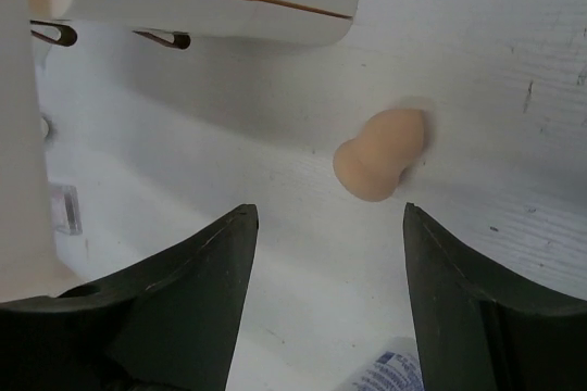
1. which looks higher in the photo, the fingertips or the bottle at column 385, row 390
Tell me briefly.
The fingertips are higher in the photo.
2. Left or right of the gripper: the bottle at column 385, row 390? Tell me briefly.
With the gripper as reference, the bottle at column 385, row 390 sits to the right.
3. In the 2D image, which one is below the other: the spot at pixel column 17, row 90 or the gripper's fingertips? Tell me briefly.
The gripper's fingertips appear below the spot at pixel column 17, row 90 in the 2D image.
